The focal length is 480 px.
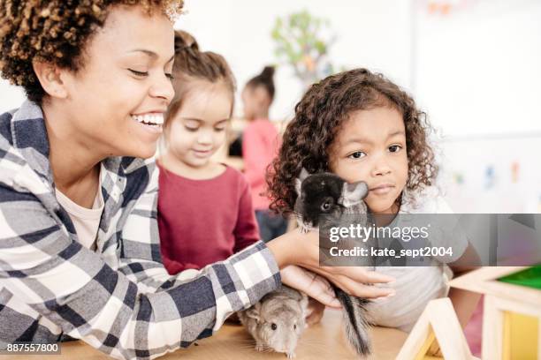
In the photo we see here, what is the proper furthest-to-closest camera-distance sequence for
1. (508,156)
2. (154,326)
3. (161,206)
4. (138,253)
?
(508,156), (161,206), (138,253), (154,326)

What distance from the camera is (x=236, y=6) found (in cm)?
342

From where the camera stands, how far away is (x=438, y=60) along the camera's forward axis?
10.00 ft

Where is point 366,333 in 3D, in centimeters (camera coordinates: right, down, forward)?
(14, 22, 69)

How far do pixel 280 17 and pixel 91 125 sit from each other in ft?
9.37

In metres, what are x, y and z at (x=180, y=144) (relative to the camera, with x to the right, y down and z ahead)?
(-0.21, -0.08, 1.11)

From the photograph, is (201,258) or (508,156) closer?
(201,258)

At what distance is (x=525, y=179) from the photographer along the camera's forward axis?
2475mm

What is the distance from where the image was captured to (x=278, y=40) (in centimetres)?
327

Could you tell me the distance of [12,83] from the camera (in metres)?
0.72

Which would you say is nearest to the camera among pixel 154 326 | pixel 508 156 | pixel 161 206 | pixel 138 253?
pixel 154 326

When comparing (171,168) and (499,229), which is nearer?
(499,229)

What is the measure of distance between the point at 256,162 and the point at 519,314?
1.65 m

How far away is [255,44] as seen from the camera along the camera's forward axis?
3.44m

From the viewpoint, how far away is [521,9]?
2.62 metres

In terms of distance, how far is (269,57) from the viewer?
341cm

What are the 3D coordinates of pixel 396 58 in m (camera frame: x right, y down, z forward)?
(0.86, -0.83, 3.29)

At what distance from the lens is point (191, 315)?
67 cm

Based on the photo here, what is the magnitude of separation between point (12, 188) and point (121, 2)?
0.28 meters

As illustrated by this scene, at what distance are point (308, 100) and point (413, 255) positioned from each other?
0.31 meters

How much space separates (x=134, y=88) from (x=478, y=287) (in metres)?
0.50

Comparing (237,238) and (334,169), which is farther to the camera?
(237,238)

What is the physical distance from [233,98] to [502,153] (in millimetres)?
2014
